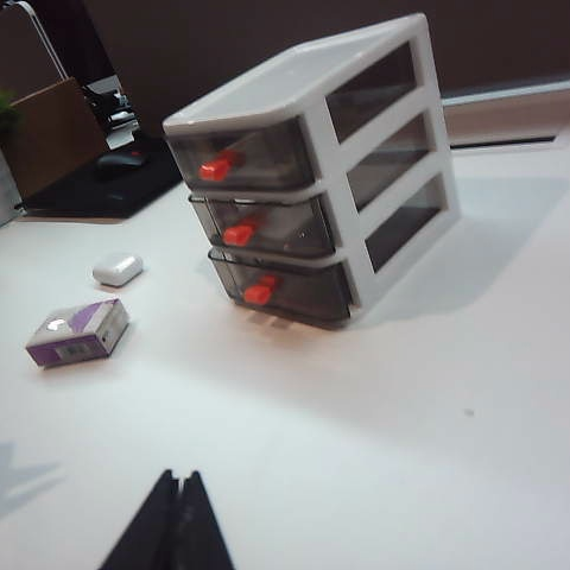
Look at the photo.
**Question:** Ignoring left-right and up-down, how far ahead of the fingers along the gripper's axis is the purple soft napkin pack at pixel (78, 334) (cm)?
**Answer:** 30.4 cm or so.

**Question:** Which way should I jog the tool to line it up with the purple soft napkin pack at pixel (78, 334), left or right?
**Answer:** Left, that's it.

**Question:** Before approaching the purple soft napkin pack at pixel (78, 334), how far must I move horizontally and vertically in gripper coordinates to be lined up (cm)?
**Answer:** You'd move 12.9 cm left and 19.5 cm down.

